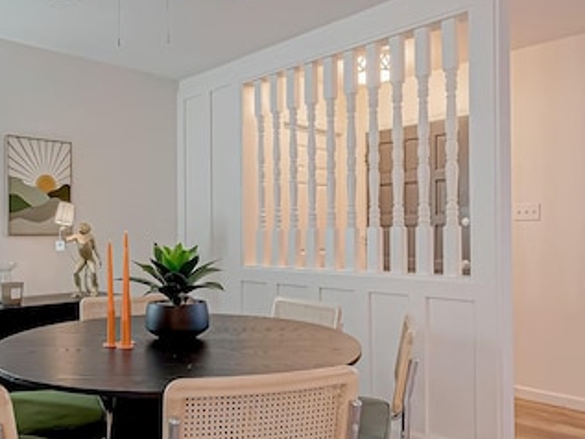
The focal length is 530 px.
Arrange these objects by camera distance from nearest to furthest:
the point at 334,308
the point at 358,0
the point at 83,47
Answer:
the point at 334,308 → the point at 358,0 → the point at 83,47

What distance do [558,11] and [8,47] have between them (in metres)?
3.42

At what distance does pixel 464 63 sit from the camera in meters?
3.50

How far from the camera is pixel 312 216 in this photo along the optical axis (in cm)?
350

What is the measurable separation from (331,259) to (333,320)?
99 cm

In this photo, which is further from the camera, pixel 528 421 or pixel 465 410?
pixel 528 421

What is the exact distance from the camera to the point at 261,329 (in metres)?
2.16

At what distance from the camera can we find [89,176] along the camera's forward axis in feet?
12.6

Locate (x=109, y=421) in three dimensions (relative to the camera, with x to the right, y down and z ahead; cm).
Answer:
(-68, 75, 193)

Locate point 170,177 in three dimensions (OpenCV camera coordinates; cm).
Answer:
(-102, -34, 436)

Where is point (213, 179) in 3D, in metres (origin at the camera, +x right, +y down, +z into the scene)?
(-0.63, -0.31, 4.16)

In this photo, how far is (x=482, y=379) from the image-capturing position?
2.66 meters

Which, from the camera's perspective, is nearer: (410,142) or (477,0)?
(477,0)

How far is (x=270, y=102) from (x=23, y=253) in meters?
1.98

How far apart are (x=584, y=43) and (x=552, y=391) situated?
7.48 feet

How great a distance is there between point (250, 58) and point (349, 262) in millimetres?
1667

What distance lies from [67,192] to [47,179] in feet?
0.55

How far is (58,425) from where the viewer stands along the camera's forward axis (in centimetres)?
189

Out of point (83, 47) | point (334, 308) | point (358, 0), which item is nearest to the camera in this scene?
point (334, 308)

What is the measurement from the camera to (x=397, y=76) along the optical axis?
3031 mm

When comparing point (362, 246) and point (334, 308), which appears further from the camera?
point (362, 246)

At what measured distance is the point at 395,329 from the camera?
3024 millimetres

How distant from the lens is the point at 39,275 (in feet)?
11.7
